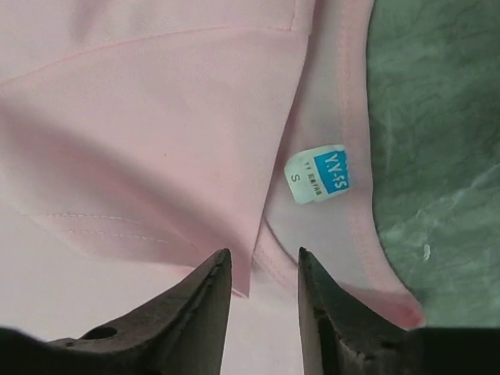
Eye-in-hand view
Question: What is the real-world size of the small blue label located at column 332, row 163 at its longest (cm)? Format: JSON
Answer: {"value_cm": 1.9}

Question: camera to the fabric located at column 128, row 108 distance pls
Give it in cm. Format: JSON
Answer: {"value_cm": 18.4}

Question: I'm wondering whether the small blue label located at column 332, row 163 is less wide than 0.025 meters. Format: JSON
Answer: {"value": true}

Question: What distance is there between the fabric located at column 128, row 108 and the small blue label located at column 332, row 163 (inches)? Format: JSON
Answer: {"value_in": 3.8}

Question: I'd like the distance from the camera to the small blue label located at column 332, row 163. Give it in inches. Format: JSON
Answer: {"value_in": 7.5}

